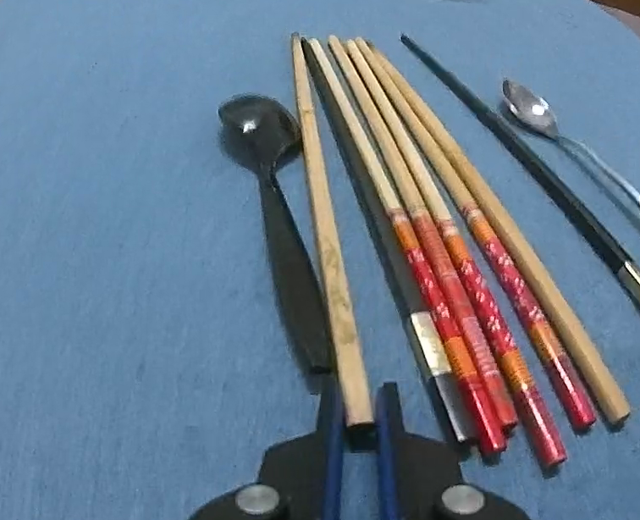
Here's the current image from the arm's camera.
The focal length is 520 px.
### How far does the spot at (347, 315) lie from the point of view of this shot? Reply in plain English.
The estimated depth of the spot at (347, 315) from the camera is 6 inches.

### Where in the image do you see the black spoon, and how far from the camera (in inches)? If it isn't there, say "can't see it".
(262, 135), 8 inches

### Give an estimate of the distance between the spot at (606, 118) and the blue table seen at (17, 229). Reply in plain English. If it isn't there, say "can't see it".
A string stretched from the spot at (606, 118) to the blue table seen at (17, 229) would measure 12 inches.

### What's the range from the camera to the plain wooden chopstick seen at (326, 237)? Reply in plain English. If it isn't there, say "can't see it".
Measured from the camera, the plain wooden chopstick seen at (326, 237) is 6 inches away.

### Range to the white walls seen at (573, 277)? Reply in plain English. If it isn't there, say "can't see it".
can't see it

